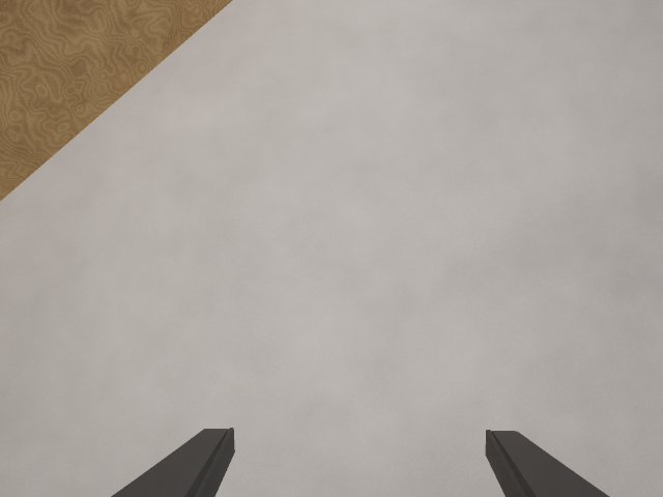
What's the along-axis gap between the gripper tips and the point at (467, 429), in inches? about 2.5 inches
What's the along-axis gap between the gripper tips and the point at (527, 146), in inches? about 4.8 inches
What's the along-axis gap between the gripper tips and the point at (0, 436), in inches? about 3.1 inches
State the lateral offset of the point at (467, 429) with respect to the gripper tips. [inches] 1.7 inches to the right
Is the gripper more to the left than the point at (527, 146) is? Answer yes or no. yes
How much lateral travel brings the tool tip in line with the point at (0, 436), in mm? 155 millimetres to the left
